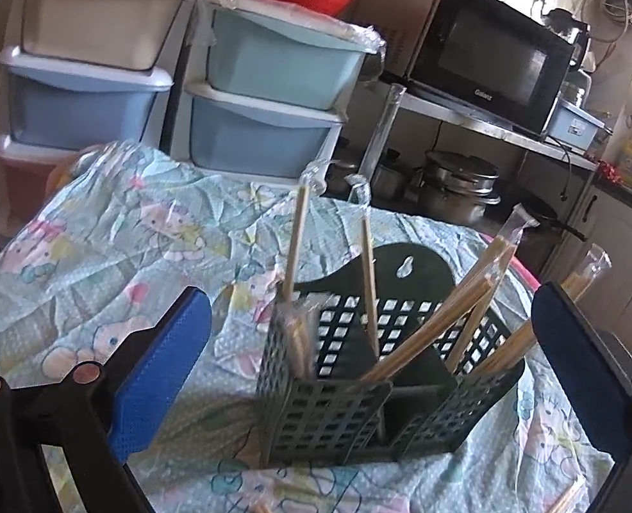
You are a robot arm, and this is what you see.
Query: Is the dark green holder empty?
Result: No, it holds wrapped wooden sticks.
Query: What distance is there between the microwave seen at (488, 59) and the spot at pixel (49, 250)?
Result: 34.6 in
Query: So how far away from us is the spot at pixel (250, 496) in this picture?
Result: 9.2 in
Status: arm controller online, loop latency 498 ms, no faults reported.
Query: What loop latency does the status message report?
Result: 498 ms
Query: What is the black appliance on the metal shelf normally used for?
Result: Heating food
Query: In the actual world, the dark green slotted utensil caddy seen at (366, 392) is how far from the light blue cartoon-print cloth seen at (65, 264)?
Result: 12.5 in
Query: Measure the straight-line distance from the spot at pixel (563, 424) to the spot at pixel (457, 142).
Result: 49.4 in
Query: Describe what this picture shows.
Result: Between two blue-padded gripper fingers, a dark green slotted caddy holding plastic-wrapped wooden sticks sits on a light blue cartoon-print cloth, with storage drawers, a microwave and pots behind it.
